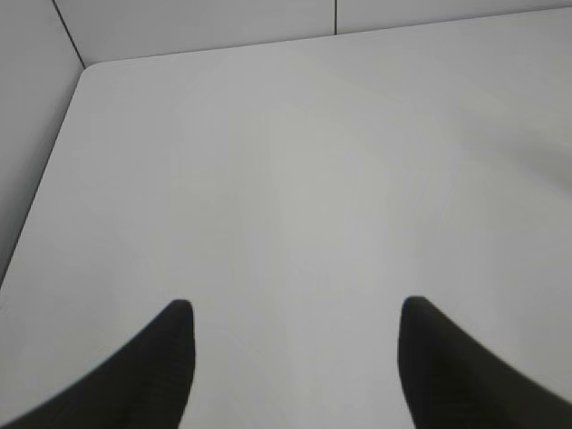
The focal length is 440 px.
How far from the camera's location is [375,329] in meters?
0.377

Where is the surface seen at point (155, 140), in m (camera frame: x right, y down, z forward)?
(-0.164, -0.094, 0.560)

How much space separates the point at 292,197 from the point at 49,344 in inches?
10.37

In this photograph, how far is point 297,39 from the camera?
0.687 meters

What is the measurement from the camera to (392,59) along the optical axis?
0.628m

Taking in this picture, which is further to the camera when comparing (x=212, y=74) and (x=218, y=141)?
(x=212, y=74)

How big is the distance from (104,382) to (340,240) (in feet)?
1.205

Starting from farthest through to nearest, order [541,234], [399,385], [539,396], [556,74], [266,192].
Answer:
[556,74] > [266,192] > [541,234] > [399,385] > [539,396]

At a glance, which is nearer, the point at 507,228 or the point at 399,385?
the point at 399,385

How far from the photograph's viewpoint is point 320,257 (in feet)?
1.403

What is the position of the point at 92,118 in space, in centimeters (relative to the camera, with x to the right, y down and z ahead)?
(-26.1, -13.0, 60.1)

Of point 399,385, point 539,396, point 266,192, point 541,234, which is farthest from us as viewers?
point 266,192

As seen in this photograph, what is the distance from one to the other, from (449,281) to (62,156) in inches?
18.47

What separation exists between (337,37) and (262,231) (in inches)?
14.92

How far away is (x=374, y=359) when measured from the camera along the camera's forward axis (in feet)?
1.188

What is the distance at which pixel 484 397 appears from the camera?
76 millimetres

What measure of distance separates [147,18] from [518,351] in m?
0.620

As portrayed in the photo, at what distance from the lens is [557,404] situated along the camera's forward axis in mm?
74

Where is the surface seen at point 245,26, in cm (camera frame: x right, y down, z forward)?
(-6.1, -28.3, 66.6)

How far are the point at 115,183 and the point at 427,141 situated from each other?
363mm

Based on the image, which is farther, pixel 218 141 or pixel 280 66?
pixel 280 66

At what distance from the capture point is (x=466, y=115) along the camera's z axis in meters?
0.538

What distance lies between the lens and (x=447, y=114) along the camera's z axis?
0.542 meters
